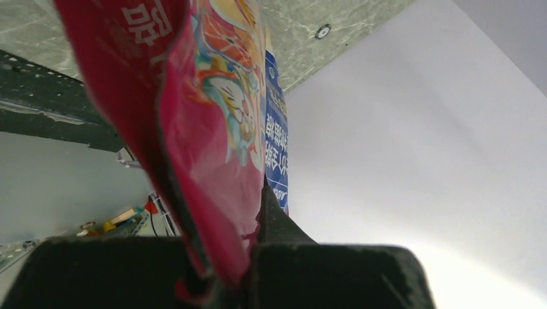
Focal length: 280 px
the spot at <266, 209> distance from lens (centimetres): 10
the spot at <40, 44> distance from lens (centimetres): 30
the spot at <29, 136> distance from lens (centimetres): 40
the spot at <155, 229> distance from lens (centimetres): 92
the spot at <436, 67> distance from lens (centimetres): 72
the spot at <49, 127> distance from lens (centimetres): 40
